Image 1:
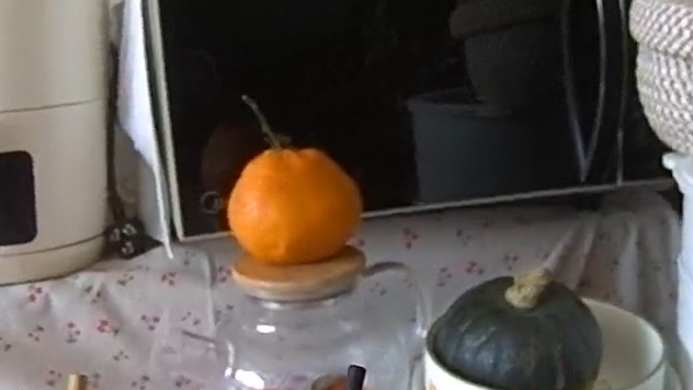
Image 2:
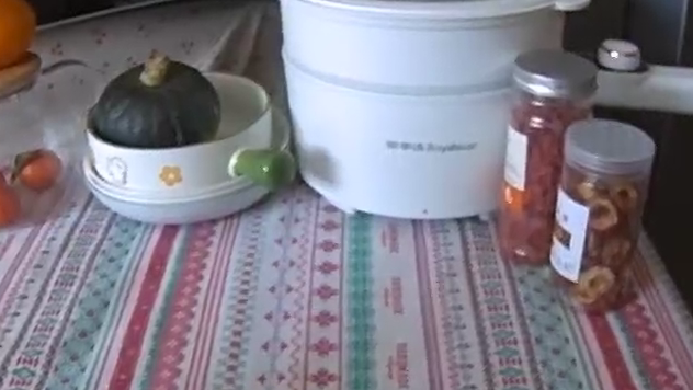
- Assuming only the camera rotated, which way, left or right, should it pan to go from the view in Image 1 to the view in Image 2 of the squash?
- right
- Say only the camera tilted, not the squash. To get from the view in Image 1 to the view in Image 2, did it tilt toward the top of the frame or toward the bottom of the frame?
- toward the bottom of the frame
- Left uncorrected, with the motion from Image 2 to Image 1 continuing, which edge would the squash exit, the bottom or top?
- bottom
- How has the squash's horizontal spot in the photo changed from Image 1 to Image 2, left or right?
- left
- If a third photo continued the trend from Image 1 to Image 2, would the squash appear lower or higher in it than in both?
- higher
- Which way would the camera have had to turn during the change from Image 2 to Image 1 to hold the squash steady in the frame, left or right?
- right
